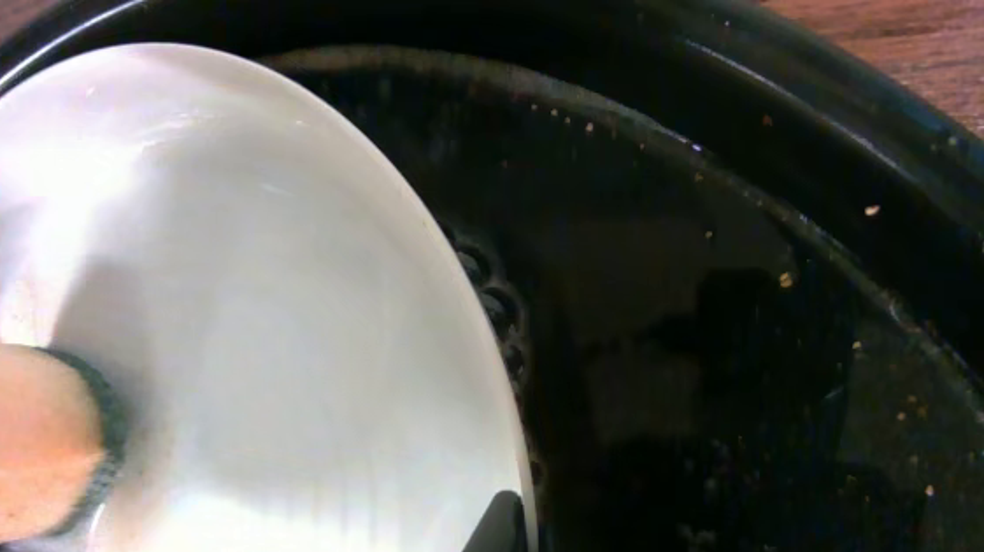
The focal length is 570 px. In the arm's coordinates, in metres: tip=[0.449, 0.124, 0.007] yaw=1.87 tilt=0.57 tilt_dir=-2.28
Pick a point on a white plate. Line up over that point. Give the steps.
White plate: pixel (213, 251)
Where the gripper would land: (542, 510)
Error right in the image ≈ -0.078 m
Error up in the image ≈ 0.050 m
Image right, in the arm's axes = (cos(yaw), sin(yaw)) = (cos(1.87), sin(1.87)) = (-0.295, 0.956)
Image up, in the arm's axes = (-sin(yaw), cos(yaw)) = (-0.956, -0.295)
Move = error right × image right + error up × image up = -0.078 × (-0.295, 0.956) + 0.050 × (-0.956, -0.295) = (-0.025, -0.089) m
Goal = tip + move = (0.449, 0.124) + (-0.025, -0.089) = (0.424, 0.035) m
Length of the move = √((-0.025)² + (-0.089)²) = 0.092 m
Lined up before the move (within 0.02 m)? 0.092 ≥ 0.02, so no
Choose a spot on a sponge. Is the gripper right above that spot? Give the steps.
Sponge: pixel (41, 444)
Where the gripper would land: (542, 510)
Error right in the image ≈ -0.115 m
Error up in the image ≈ 0.006 m
Image right, in the arm's axes = (cos(yaw), sin(yaw)) = (cos(1.87), sin(1.87)) = (-0.295, 0.956)
Image up, in the arm's axes = (-sin(yaw), cos(yaw)) = (-0.956, -0.295)
Move = error right × image right + error up × image up = -0.115 × (-0.295, 0.956) + 0.006 × (-0.956, -0.295) = (0.028, -0.112) m
Goal = tip + move = (0.449, 0.124) + (0.028, -0.112) = (0.477, 0.012) m
Length of the move = √(0.028² + (-0.112)²) = 0.115 m
Lined up (within 0.02 m)? 0.115 ≥ 0.02, so no
